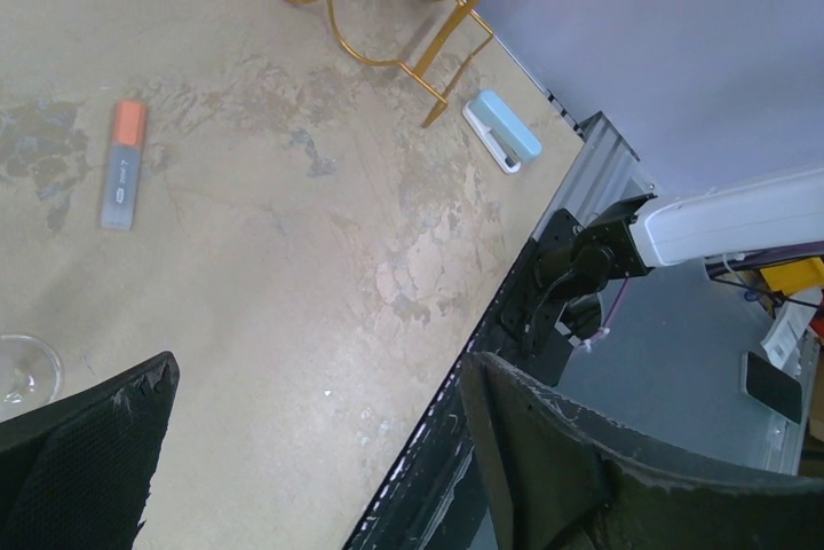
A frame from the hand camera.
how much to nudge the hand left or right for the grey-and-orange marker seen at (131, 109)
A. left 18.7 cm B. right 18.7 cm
A
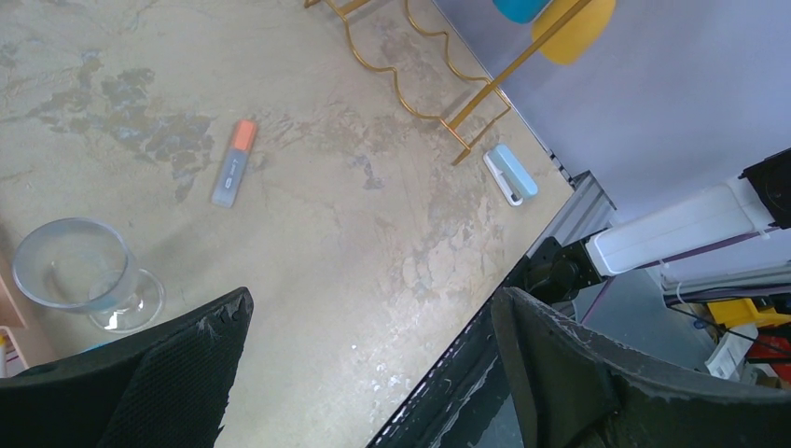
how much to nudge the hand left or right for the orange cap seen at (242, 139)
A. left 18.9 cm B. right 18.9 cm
A
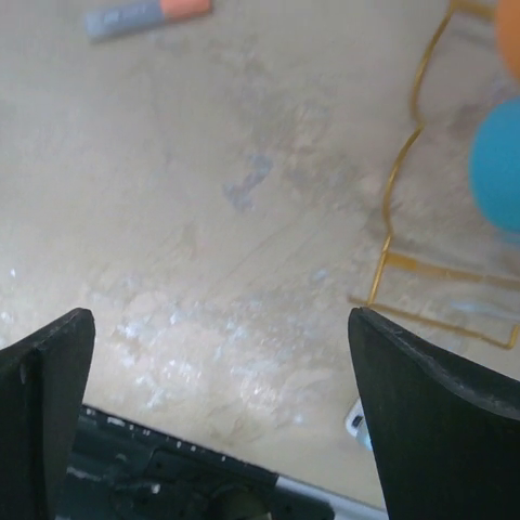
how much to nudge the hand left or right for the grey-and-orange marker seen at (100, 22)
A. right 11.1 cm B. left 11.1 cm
B
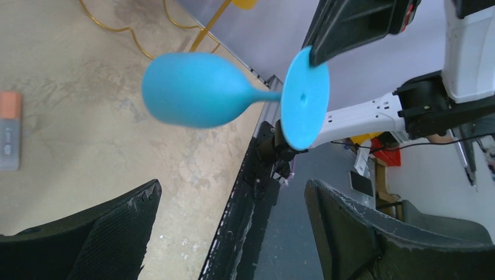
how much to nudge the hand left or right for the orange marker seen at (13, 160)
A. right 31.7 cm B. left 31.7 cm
B
